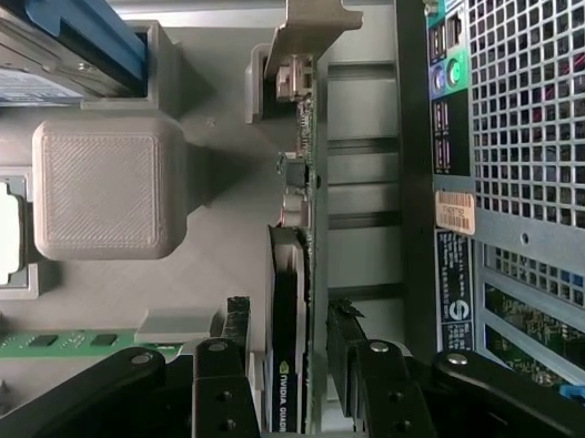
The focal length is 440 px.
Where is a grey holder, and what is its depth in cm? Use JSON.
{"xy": [107, 185], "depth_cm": 8.6}
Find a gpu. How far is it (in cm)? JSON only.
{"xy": [286, 373], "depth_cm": 15.4}
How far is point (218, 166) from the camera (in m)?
0.227
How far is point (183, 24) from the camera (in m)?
0.230
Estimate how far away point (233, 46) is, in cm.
22.6
